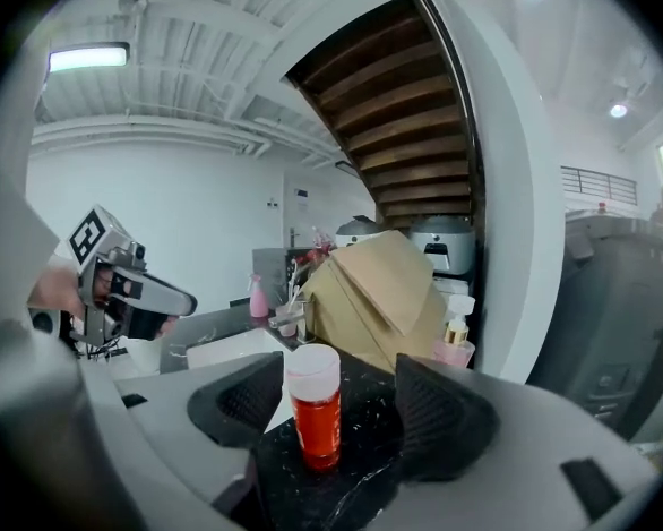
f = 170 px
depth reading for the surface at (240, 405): 0.05 metres
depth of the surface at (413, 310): 0.41 metres
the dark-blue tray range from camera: Dark-blue tray not visible
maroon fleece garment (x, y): Not in this picture
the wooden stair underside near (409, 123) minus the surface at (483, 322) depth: 0.28 metres
